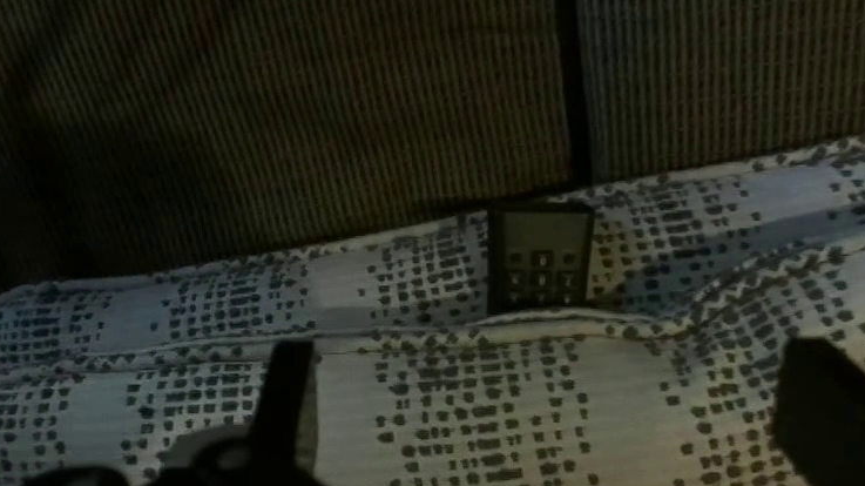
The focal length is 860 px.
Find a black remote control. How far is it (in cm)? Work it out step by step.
Pixel: (540, 256)
Edge pixels: (488, 257), (590, 256)
Apparent span = sqrt((590 - 488)**2 + (257 - 256)**2) = 102 px
True span ~ 4.9 cm
Distance = focal length * true span / apparent span = 860 * 4.9 / 102 = 41.3 cm
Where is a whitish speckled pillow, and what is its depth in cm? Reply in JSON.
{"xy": [479, 452], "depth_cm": 35.1}
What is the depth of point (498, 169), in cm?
49.2
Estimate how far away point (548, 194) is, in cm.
49.9
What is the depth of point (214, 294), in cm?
47.8
